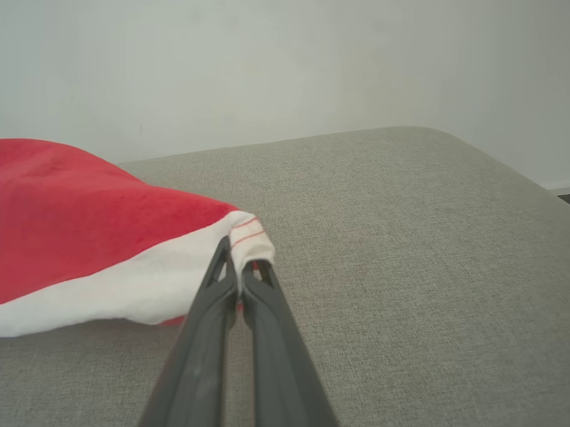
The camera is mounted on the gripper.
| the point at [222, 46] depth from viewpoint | 50.0 centimetres |
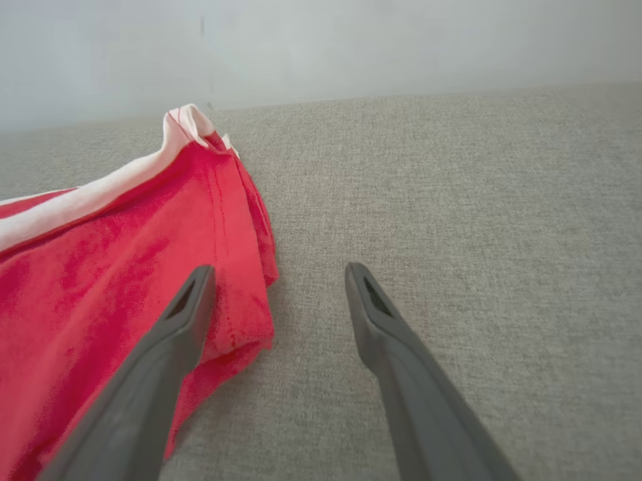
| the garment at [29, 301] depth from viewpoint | 14.0 centimetres |
